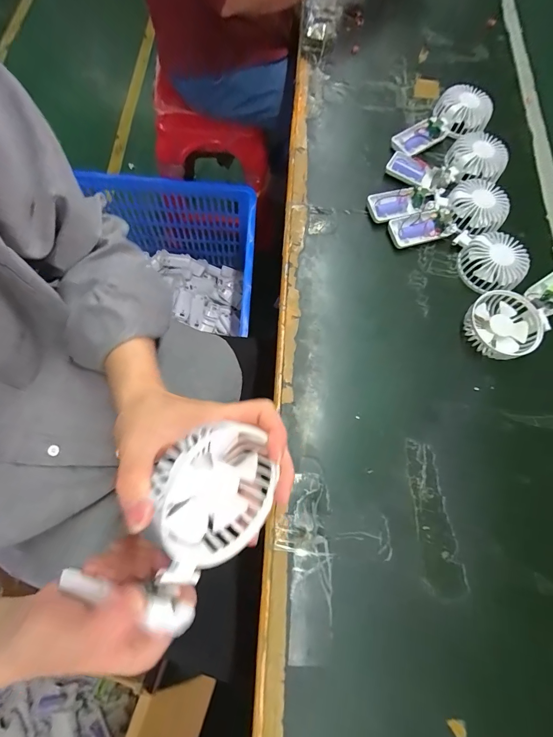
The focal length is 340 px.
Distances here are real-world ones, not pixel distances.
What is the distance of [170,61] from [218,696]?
1.698 metres

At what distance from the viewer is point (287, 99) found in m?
0.719

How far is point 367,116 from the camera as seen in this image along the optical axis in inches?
22.76

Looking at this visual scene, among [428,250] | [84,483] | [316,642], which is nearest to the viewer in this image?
[316,642]

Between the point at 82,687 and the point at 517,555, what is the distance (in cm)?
87.1

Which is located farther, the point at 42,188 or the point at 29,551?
the point at 29,551

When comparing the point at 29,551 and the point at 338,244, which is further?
the point at 338,244

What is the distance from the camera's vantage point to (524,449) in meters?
0.412

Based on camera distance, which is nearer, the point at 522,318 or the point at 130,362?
the point at 130,362

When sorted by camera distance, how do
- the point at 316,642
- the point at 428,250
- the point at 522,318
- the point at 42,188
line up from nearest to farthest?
the point at 42,188, the point at 316,642, the point at 522,318, the point at 428,250

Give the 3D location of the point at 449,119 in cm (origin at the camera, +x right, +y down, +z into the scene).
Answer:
(27.5, -39.6, 54.8)

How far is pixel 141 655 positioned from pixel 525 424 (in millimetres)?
463

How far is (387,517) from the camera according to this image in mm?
388

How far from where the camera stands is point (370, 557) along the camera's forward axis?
1.237 feet

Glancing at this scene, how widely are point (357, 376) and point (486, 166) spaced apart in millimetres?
388

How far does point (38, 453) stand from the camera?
349 mm

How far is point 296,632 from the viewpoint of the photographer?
1.132ft

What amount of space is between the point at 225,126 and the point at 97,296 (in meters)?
0.742

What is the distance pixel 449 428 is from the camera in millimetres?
420

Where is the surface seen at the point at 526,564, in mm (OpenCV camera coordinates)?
(277, 218, 383)

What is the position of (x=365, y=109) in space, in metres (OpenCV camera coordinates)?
(0.151, -0.437, 0.582)

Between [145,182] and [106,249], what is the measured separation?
0.706m

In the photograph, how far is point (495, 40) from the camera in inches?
25.34
